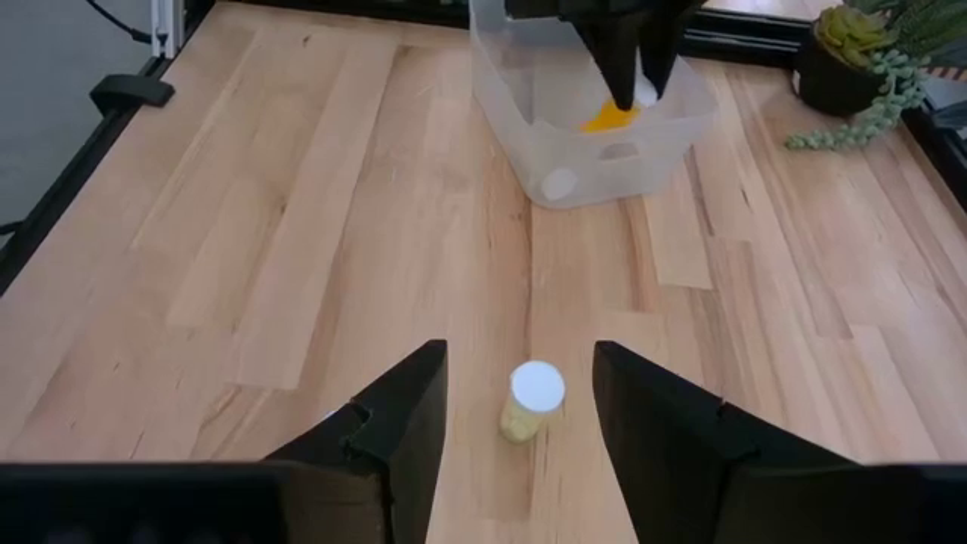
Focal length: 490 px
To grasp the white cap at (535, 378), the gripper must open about 2.6cm.
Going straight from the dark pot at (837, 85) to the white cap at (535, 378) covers 44.8cm.
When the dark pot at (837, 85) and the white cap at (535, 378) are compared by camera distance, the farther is the dark pot.
